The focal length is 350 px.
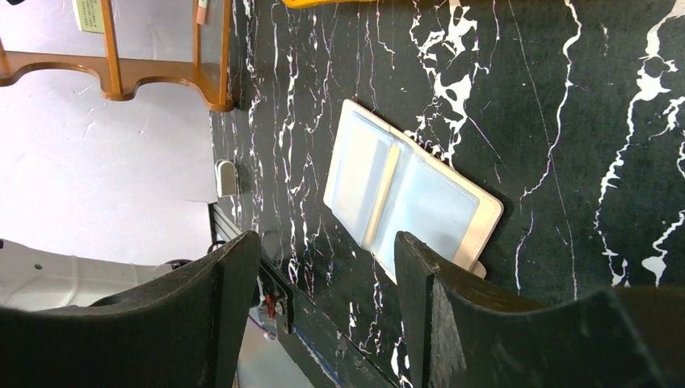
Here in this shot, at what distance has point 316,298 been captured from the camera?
406mm

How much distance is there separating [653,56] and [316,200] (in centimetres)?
28.6

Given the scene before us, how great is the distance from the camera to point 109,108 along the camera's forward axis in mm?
642

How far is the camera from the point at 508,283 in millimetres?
193

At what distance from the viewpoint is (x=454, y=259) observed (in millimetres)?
215

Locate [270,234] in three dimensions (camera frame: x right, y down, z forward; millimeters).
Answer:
(-105, 52, 503)

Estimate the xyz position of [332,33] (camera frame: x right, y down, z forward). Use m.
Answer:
(-0.009, -0.141, 0.300)

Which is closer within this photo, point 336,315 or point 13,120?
point 336,315

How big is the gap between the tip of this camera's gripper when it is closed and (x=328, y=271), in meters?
0.229

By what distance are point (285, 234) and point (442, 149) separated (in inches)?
11.24

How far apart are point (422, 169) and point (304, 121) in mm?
178

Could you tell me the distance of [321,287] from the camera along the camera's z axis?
0.391 metres

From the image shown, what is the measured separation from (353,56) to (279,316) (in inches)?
15.15

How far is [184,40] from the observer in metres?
0.669

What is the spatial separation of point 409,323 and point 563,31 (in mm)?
141

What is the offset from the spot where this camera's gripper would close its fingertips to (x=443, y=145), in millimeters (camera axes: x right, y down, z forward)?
(70, -50, 68)

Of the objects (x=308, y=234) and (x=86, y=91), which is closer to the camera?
(x=308, y=234)

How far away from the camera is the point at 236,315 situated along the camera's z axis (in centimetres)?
11.7

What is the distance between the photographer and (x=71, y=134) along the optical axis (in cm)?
62.3

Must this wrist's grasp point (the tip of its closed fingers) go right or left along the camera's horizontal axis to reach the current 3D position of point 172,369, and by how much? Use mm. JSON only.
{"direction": "left", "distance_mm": 28}

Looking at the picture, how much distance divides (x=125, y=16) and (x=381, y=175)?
626 mm

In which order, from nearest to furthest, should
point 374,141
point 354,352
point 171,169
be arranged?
point 374,141, point 354,352, point 171,169

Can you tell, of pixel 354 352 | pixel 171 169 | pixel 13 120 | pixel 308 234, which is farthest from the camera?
pixel 171 169

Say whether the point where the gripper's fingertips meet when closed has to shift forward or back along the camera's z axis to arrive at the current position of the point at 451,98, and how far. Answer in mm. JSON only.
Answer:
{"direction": "forward", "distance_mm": 58}

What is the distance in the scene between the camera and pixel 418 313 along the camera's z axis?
10.5cm

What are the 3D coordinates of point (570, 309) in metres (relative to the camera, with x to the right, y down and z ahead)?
(0.027, 0.013, 0.041)

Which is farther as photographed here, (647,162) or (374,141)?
(374,141)
